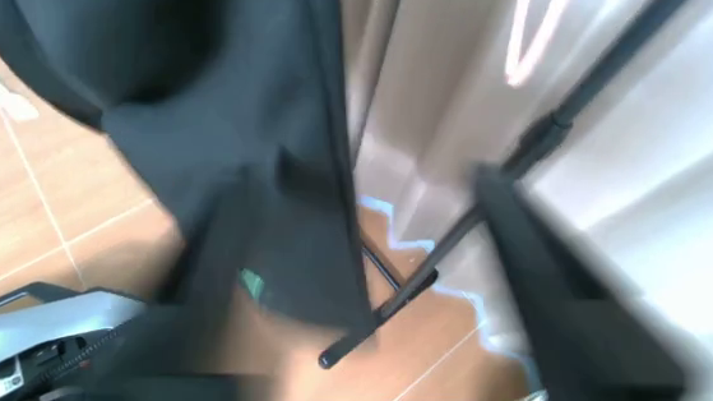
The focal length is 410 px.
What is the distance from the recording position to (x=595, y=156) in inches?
26.24

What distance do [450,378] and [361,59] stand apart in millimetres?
829

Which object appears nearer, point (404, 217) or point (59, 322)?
point (59, 322)

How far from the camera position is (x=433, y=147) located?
919 mm

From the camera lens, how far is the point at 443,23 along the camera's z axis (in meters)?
0.70

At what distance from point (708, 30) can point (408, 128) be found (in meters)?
0.56

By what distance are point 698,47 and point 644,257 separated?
32.3 cm

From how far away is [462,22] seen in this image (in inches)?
26.41

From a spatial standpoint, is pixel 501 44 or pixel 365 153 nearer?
pixel 501 44

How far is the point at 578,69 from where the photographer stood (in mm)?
588

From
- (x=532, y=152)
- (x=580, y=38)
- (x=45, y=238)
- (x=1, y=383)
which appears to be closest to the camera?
(x=532, y=152)

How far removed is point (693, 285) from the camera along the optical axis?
1.930ft

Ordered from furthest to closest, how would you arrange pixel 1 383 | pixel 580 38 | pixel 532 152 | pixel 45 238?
pixel 45 238, pixel 1 383, pixel 580 38, pixel 532 152

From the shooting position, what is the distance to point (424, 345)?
1120mm

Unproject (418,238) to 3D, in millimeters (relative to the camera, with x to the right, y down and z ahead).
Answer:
(175, 106, 1190)

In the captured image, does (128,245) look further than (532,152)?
Yes

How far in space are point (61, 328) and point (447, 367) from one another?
0.90 m

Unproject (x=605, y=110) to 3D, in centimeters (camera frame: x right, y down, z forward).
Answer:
(34.7, -12.6, 58.9)

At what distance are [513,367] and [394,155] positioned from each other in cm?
65.9

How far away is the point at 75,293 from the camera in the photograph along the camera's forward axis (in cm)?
80.8

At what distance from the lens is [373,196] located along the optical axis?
126.0 cm

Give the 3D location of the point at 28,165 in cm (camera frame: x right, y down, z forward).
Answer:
(-96.6, -10.3, 114.1)

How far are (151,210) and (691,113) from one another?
1.20m
